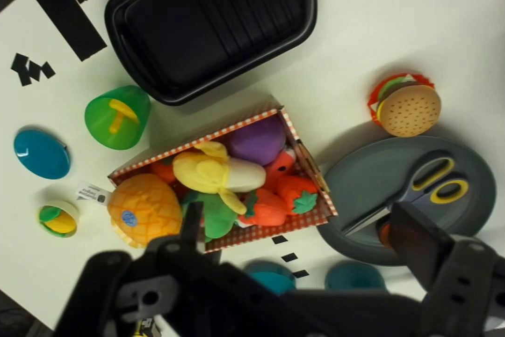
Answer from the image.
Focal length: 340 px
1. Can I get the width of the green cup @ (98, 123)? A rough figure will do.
0.09m
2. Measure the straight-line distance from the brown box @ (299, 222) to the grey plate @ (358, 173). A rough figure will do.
0.13m
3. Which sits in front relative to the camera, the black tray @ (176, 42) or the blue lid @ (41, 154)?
the black tray
